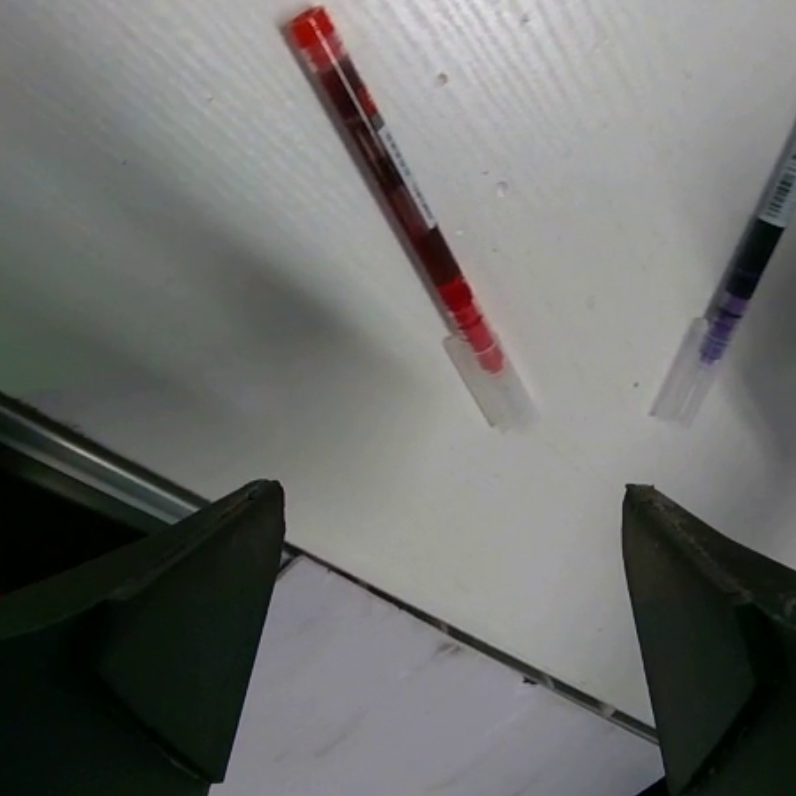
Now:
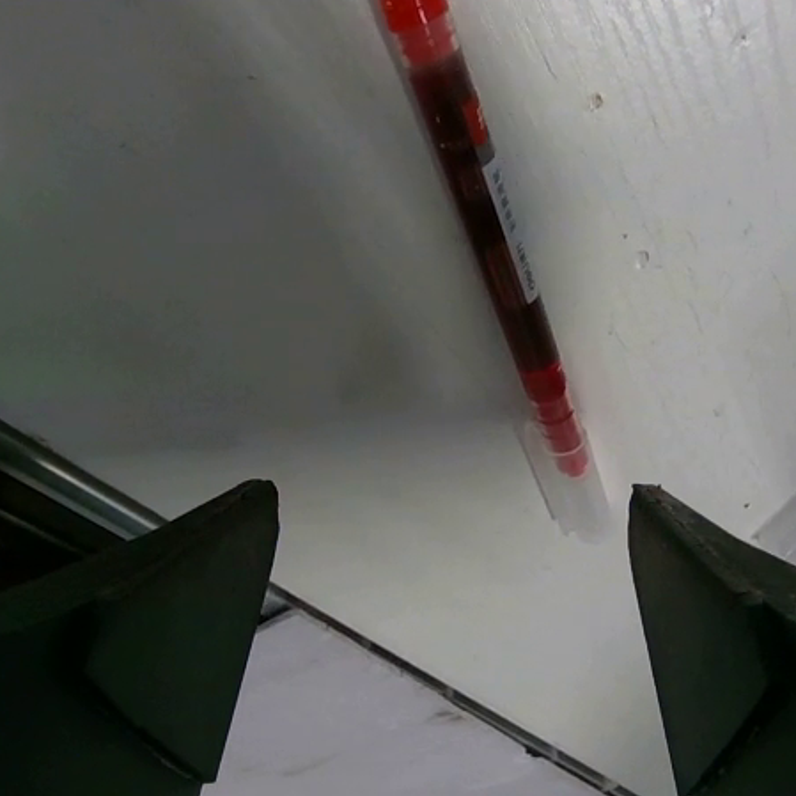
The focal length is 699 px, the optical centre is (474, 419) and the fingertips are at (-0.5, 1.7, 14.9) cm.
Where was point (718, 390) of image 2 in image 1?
[585, 286]
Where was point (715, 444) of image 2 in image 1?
[596, 332]
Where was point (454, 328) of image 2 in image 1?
[380, 264]
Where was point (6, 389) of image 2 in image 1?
[41, 382]
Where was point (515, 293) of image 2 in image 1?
[418, 222]
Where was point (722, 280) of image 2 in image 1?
[563, 195]
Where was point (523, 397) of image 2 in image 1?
[441, 309]
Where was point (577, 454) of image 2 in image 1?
[493, 352]
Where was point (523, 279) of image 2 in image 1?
[423, 210]
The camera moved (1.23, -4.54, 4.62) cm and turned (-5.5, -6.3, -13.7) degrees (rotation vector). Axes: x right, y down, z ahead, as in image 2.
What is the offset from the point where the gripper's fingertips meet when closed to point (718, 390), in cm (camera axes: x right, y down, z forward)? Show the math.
In image 1: (585, 286)
Lens distortion: small
Corrected for the turn = (585, 286) rotated by (5.5, 6.3, 13.7) degrees = (707, 252)
Disparity in y = 252 - 390 = -138 px
Pixels from centre = 252 - 419 = -167 px
Depth = (focal length * move down - pixels from centre * move ahead) / disparity = (699 * (-4.54) - (-167) * 4.62) / (-138) = (-3173.46 - (-771.54)) / (-138) = -2401.92 / (-138) = 17.4 cm
Right of the camera = (x - centre x) * depth / focal length = (718 - 474) * 17.4 / 699 = 6.1 cm
Down from the camera = (y - centre y) * depth / focal length = (390 - 419) * 17.4 / 699 = -0.7 cm
Offset = (right, down, depth) - fingertips = (6.1, -0.7, 17.4) - (-0.5, 1.7, 14.9) = (6.6, -2.4, 2.5) cm
If I closed now, would that point be between the fingertips? no
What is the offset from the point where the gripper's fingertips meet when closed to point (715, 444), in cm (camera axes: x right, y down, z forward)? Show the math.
In image 1: (596, 332)
Lens distortion: small
Corrected for the turn = (596, 332) rotated by (5.5, 6.3, 13.7) degrees = (705, 302)
Disparity in y = 302 - 444 = -142 px
Pixels from centre = 302 - 419 = -117 px
Depth = (focal length * move down - pixels from centre * move ahead) / disparity = (699 * (-4.54) - (-117) * 4.62) / (-142) = (-3173.46 - (-540.54)) / (-142) = -2632.92 / (-142) = 18.5 cm
Right of the camera = (x - centre x) * depth / focal length = (715 - 474) * 18.5 / 699 = 6.4 cm
Down from the camera = (y - centre y) * depth / focal length = (444 - 419) * 18.5 / 699 = 0.7 cm
Offset = (right, down, depth) - fingertips = (6.4, 0.7, 18.5) - (-0.5, 1.7, 14.9) = (6.9, -1.0, 3.6) cm
If I closed now, would that point be between the fingertips? no
